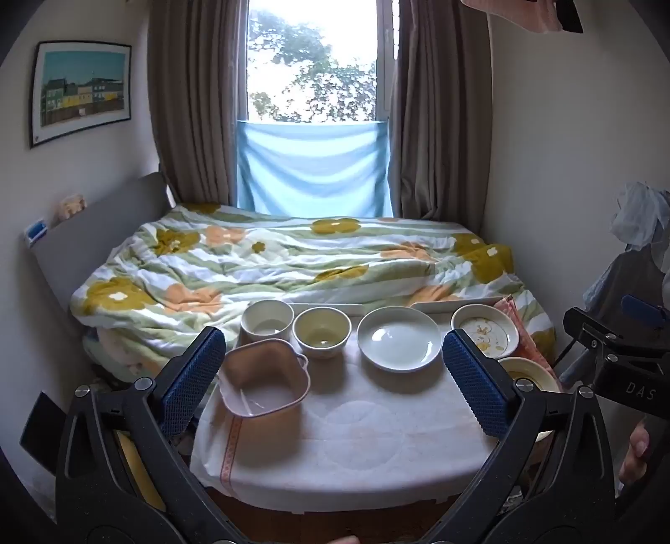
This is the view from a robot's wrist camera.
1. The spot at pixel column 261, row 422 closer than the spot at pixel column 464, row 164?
yes
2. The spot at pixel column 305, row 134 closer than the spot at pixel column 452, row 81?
no
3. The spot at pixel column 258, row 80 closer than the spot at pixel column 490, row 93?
no
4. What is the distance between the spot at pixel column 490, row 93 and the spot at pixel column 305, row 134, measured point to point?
around 120cm
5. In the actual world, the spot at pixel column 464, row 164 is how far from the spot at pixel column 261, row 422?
around 158cm
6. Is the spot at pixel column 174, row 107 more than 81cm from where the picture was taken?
yes
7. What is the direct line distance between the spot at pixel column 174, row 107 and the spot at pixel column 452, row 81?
around 175cm
